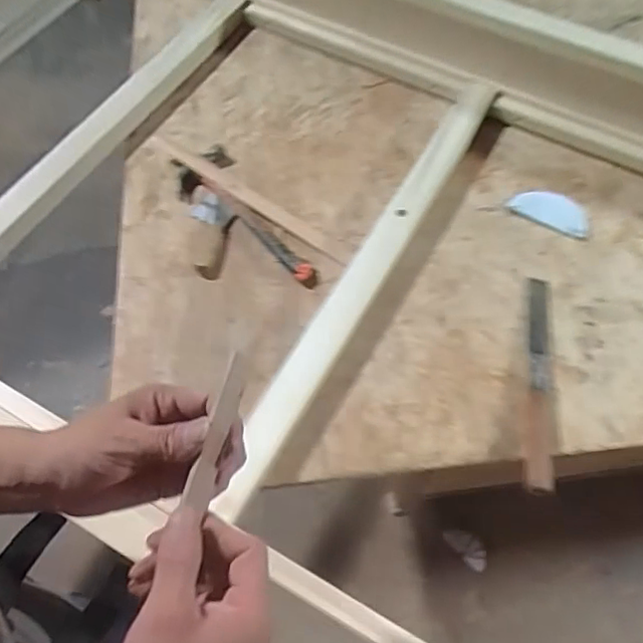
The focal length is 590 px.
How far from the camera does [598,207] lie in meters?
0.886

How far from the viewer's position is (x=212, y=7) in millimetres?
1125

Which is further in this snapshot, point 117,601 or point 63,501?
point 117,601

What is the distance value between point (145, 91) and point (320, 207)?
0.430m

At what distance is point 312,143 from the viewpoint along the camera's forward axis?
0.965m

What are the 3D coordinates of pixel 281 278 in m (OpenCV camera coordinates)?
(-0.055, -0.059, 0.823)

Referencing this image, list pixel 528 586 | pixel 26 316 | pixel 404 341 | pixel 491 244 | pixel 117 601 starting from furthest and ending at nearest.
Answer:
pixel 26 316
pixel 528 586
pixel 491 244
pixel 404 341
pixel 117 601

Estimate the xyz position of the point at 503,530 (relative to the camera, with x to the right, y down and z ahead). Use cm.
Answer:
(43.7, 50.2, 142.7)

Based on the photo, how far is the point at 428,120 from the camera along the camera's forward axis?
0.986 metres

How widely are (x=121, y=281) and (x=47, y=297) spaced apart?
1.079 meters

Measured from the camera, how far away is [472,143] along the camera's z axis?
94.5 centimetres

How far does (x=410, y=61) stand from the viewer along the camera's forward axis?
1.036 m

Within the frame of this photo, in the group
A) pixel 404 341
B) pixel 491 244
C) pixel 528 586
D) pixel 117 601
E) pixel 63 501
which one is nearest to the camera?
pixel 63 501

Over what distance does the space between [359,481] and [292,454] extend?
862 millimetres

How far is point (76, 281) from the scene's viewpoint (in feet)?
5.810

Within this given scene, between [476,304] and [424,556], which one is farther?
[424,556]

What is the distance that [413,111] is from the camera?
39.96 inches

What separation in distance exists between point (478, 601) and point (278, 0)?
135.1cm

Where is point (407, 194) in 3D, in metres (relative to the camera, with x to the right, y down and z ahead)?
(0.128, -0.190, 0.890)

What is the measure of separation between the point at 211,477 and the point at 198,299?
46.9cm

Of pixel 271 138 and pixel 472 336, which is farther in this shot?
pixel 271 138

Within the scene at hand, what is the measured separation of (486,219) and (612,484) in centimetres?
88.7

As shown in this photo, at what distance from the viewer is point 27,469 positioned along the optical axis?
383 millimetres
